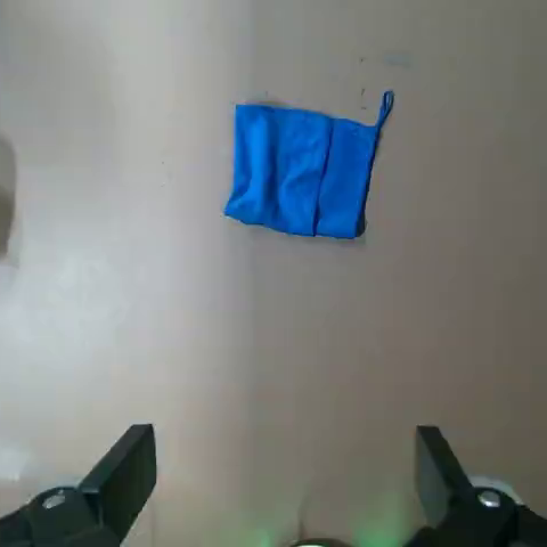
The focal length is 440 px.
Q: In the eye-in-hand camera, how far vertically is the blue cloth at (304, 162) from the gripper's approach line?
A. down by 5.8 inches B. up by 5.8 inches
A: B. up by 5.8 inches
Q: Moving forward 20 inches along where it's aimed, does the hand stay short of the blue cloth?
A. Yes B. No
A: B. No
